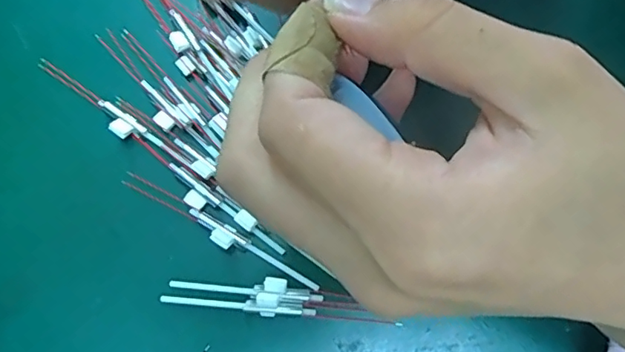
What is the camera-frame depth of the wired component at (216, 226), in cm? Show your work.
Opposite edges: (132, 173), (308, 287)
Actual span across the view ≈ 8.4 cm
Apparent span = √((308 − 132)² + (287 − 173)²) = 210 px
Focal length ≈ 540 px
Distance = focal length × actual span ÷ apparent span = 540 × 8.4 ÷ 210 = 21.6 cm
